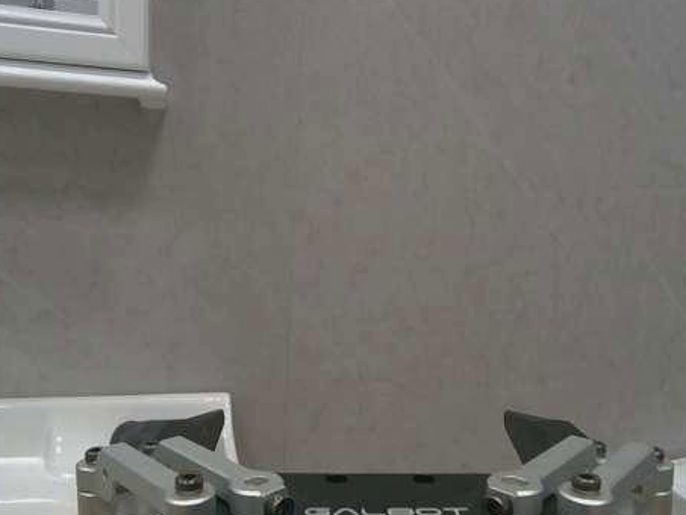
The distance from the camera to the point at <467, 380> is 84 centimeters.
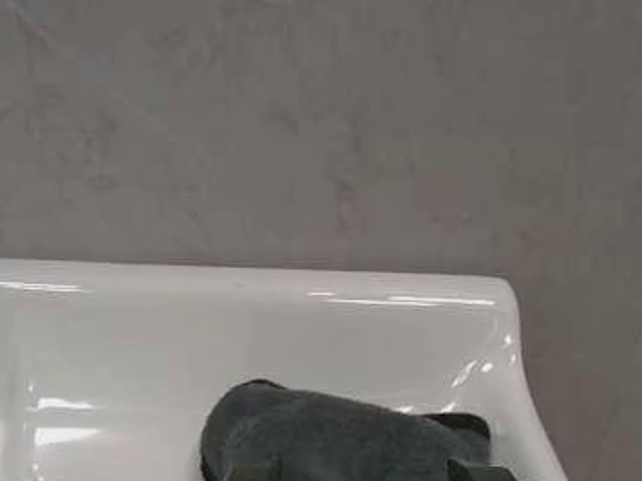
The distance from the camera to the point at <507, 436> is 26 centimeters.
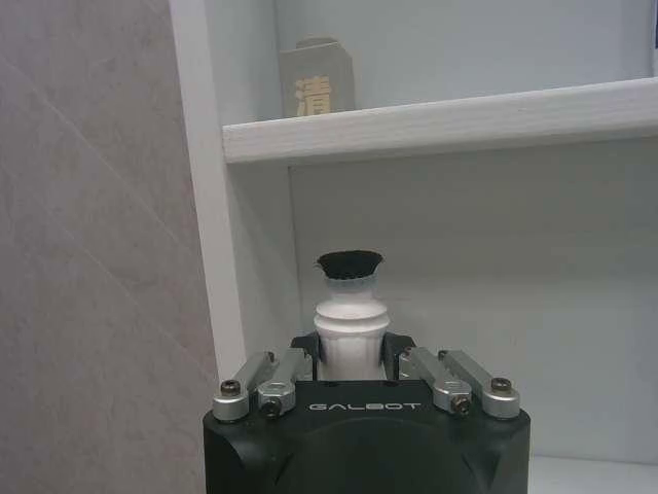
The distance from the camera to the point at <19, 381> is 36 centimeters.
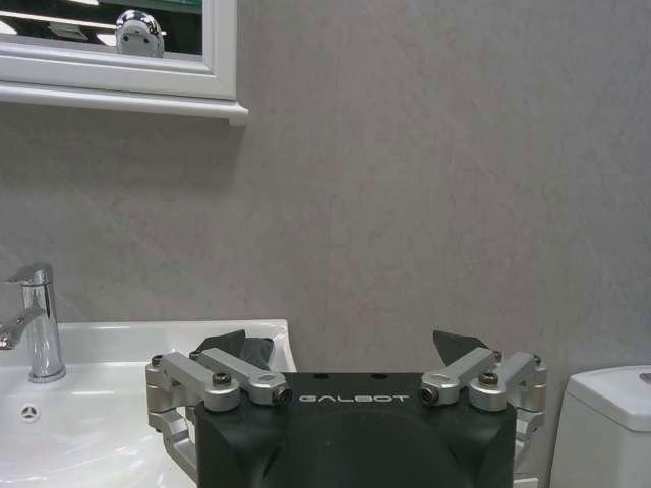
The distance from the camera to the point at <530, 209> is 80 centimeters.
